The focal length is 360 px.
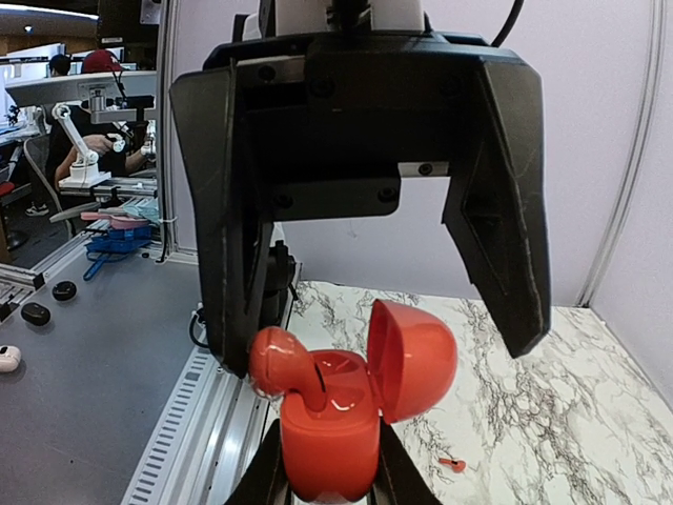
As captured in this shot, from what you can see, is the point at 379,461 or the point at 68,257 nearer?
the point at 379,461

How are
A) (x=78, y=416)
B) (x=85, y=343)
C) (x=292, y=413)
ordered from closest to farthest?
(x=292, y=413)
(x=78, y=416)
(x=85, y=343)

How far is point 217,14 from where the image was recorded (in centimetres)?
56.0

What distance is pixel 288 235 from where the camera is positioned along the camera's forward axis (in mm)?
748

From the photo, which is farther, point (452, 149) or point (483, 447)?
point (483, 447)

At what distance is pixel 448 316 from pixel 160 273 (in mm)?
570

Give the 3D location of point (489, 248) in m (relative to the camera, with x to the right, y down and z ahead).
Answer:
(0.049, -0.001, 0.103)

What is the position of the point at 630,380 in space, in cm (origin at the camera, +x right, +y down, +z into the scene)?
(57.1, 24.4, 48.4)

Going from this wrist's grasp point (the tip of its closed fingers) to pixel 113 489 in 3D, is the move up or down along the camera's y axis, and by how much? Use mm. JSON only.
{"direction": "down", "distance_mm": 198}

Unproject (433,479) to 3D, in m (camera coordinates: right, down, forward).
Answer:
(0.120, 0.259, 0.342)

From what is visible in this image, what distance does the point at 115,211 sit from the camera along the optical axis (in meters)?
0.842

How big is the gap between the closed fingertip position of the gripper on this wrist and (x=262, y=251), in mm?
60

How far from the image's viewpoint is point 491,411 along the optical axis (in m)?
0.437

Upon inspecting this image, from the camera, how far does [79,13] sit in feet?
11.743

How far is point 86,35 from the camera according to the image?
3.775 meters

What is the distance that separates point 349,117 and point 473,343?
0.562 m

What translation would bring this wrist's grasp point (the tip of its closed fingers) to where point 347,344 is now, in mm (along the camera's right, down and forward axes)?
(30, 95, 459)

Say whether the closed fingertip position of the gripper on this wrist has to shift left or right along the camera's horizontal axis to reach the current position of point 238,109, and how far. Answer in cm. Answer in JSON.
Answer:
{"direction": "left", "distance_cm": 2.5}

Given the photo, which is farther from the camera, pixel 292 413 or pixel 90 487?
pixel 90 487

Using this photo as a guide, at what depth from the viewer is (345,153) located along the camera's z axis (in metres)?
0.127

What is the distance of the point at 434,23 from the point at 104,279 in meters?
0.800

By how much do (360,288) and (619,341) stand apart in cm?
60.7

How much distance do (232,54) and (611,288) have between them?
939 millimetres

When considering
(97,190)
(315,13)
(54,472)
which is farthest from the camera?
(97,190)

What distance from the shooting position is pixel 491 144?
0.285 ft

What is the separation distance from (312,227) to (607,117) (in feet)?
2.355

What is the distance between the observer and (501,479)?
1.104ft
